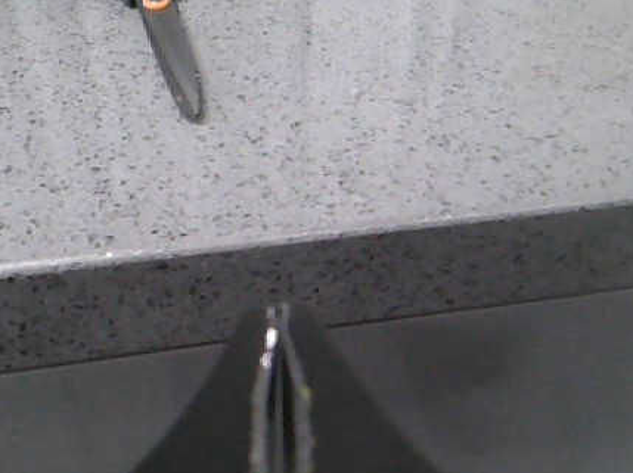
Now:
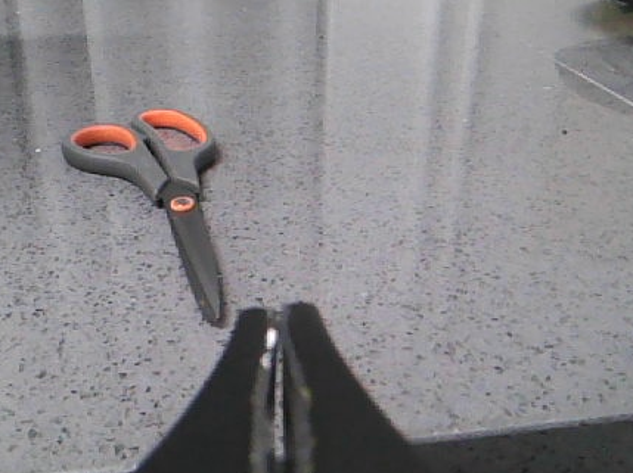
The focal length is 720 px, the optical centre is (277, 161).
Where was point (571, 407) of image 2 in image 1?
[571, 193]
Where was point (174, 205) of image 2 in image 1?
[147, 2]
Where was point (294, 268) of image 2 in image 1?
[279, 67]
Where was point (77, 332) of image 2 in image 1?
[45, 129]
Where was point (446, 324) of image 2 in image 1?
[441, 118]
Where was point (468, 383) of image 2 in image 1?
[462, 172]
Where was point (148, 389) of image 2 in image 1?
[122, 183]
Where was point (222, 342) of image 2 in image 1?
[201, 138]
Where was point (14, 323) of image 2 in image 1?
out of view
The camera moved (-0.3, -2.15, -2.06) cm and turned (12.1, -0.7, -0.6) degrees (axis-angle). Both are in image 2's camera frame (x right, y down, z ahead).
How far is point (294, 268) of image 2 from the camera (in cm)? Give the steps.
Match in image 1: (279, 67)
Lens distortion: small
Without the rotation = (279, 67) rotated by (-12.1, 0.7, 0.6) degrees = (288, 220)
Disparity in y = 220 - 268 = -48 px
Pixels from centre = 220 - 161 = 59 px
Depth = (focal length * move down - pixels from centre * move ahead) / disparity = (720 * (-2.15) - 59 * (-2.06)) / (-48) = (-1548 - (-121.54)) / (-48) = -1426.46 / (-48) = 29.7 cm
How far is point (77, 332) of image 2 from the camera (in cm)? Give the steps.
Match in image 1: (45, 129)
Lens distortion: small
Without the rotation = (45, 129) rotated by (-12.1, 0.7, 0.6) degrees = (51, 280)
Disparity in y = 280 - 332 = -52 px
Pixels from centre = 280 - 161 = 119 px
Depth = (focal length * move down - pixels from centre * move ahead) / disparity = (720 * (-2.15) - 119 * (-2.06)) / (-52) = (-1548 - (-245.14)) / (-52) = -1302.86 / (-52) = 25.1 cm
